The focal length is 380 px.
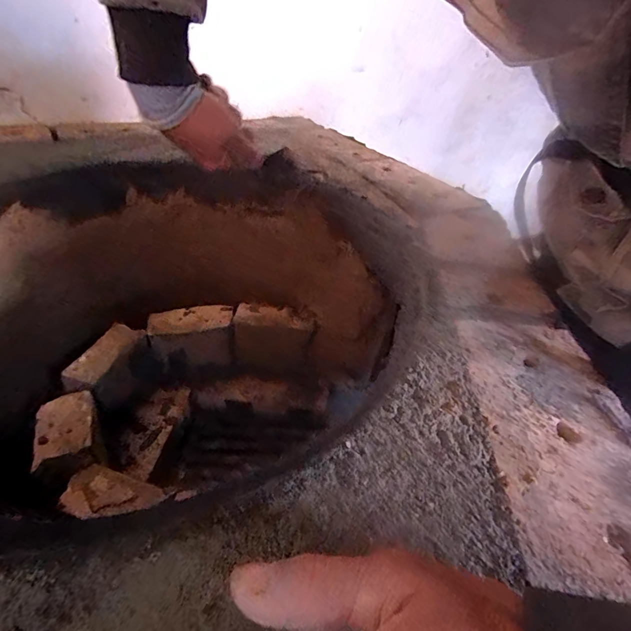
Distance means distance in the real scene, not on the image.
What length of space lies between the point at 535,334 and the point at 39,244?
660 millimetres

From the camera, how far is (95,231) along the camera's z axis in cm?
61.9

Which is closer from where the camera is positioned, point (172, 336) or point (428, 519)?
point (428, 519)

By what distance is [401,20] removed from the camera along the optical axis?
101.7cm

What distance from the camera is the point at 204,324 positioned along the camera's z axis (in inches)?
24.87

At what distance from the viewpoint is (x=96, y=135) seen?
2.324 ft

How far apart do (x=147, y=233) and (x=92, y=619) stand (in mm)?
599

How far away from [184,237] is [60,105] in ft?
1.190

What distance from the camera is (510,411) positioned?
0.876ft

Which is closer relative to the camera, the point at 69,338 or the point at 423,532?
the point at 423,532

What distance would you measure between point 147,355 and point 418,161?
43.66 inches

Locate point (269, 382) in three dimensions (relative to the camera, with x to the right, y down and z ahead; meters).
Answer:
(-0.082, 0.118, 0.679)

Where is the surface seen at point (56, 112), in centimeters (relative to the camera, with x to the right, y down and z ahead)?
(-48.9, -38.3, 72.4)

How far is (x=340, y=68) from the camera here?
996 mm

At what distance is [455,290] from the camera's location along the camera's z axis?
381 millimetres

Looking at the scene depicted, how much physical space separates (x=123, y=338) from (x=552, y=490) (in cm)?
56.6

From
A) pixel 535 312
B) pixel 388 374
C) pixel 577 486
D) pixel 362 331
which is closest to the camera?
pixel 577 486

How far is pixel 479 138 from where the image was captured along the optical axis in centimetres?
140.0

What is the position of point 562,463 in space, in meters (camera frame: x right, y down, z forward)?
(0.153, 0.092, 0.238)

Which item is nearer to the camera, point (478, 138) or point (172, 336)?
point (172, 336)

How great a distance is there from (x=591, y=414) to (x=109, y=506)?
1.407 ft

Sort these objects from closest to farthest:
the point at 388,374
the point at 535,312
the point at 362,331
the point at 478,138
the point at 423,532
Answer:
the point at 423,532
the point at 388,374
the point at 535,312
the point at 362,331
the point at 478,138

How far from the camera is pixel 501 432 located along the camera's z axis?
0.823 ft
